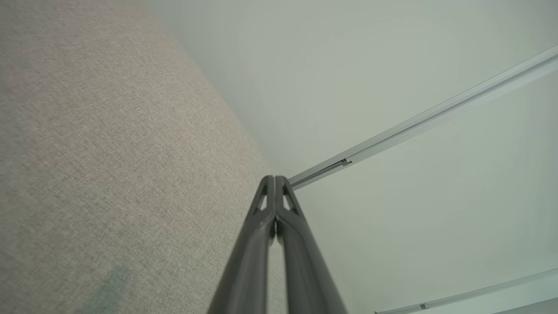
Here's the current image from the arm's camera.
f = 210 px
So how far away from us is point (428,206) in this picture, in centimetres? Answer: about 90.2 cm
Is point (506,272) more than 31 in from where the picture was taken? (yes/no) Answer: yes
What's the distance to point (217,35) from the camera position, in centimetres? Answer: about 65.6 cm
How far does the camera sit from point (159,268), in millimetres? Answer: about 168 mm
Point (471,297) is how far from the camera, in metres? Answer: about 1.076 m
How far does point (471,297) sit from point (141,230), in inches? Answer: about 62.9 in
